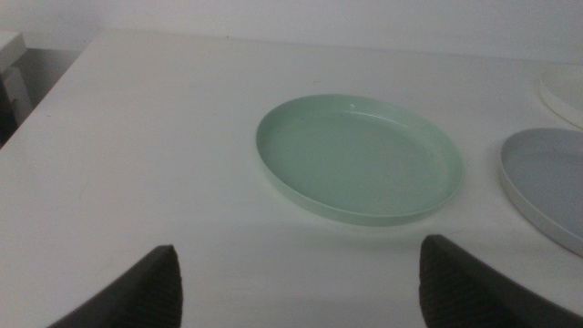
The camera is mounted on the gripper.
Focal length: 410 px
I need to move sideways to line up with the mint green bowl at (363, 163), and the move is six centimetres right.
In the gripper's forward direction, the gap from the tips to the mint green bowl measures twenty-five centimetres.
